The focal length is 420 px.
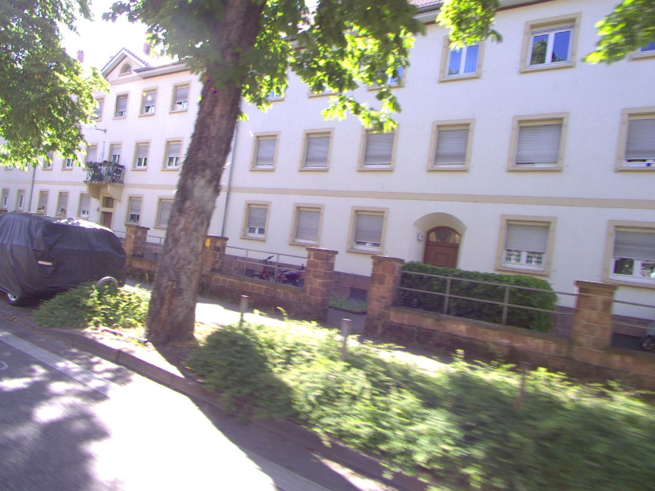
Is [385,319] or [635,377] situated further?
[385,319]

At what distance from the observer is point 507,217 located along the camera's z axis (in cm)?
1333

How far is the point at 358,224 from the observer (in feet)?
52.9

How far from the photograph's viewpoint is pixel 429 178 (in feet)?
48.3

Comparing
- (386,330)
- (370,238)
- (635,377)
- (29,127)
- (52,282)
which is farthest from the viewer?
(370,238)

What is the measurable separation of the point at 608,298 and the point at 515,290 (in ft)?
4.72

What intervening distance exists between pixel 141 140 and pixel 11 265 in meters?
17.7

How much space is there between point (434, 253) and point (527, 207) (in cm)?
334

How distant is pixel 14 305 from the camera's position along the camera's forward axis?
23.4 feet

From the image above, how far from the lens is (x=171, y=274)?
5.71 m

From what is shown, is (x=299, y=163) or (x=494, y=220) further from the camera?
(x=299, y=163)

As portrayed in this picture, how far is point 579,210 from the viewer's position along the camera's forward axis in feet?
40.8

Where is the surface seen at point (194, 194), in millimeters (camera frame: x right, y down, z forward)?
(-1854, -676, 5763)

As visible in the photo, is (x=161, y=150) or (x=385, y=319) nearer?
(x=385, y=319)

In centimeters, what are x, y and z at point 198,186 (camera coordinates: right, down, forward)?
(-179, -80, 576)

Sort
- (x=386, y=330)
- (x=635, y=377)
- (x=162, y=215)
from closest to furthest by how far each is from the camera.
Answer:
(x=635, y=377) < (x=386, y=330) < (x=162, y=215)

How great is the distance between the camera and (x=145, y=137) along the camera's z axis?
23136mm

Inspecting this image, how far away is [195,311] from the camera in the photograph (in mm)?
5960

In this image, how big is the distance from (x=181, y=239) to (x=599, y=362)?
6.69 metres

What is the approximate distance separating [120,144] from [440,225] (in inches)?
770

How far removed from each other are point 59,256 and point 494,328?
7.77 metres

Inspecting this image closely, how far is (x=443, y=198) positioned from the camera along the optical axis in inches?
568

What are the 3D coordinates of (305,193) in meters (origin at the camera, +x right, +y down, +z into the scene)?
(-0.90, -2.04, 17.27)
